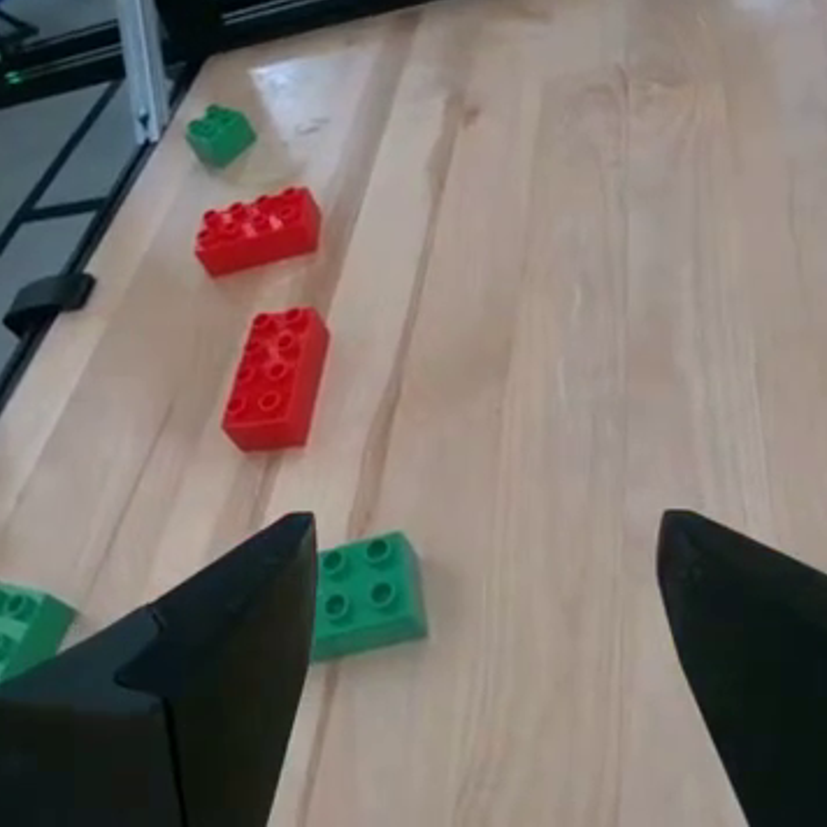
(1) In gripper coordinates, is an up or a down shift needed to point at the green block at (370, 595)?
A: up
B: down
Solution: B
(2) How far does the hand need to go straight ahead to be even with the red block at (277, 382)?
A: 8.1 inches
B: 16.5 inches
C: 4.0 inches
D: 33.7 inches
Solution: A
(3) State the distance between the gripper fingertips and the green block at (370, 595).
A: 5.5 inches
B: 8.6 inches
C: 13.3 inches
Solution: A
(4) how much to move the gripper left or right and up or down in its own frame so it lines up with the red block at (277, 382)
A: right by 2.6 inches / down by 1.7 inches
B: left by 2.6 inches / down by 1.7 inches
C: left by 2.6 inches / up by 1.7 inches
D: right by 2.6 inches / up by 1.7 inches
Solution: B
